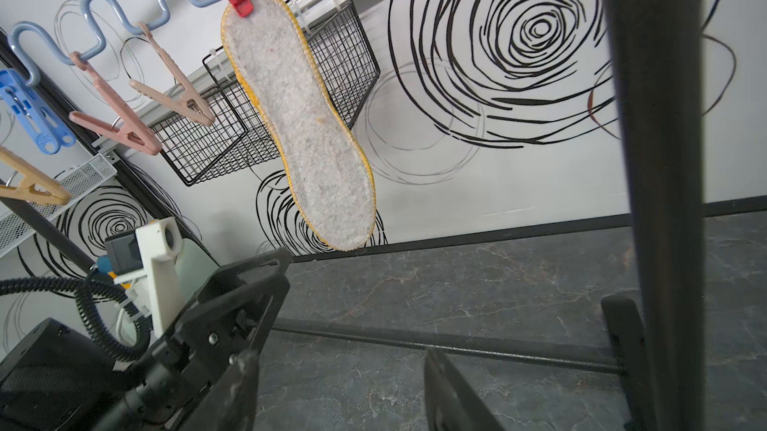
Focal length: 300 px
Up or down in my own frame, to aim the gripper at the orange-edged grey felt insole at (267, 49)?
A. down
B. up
B
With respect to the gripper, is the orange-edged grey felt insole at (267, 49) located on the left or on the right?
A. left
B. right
A
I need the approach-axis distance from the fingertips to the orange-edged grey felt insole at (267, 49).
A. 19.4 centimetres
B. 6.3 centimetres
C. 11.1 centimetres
A
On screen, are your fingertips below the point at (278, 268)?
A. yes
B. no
A
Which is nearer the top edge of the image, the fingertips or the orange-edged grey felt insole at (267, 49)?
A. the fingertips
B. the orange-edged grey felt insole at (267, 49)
B
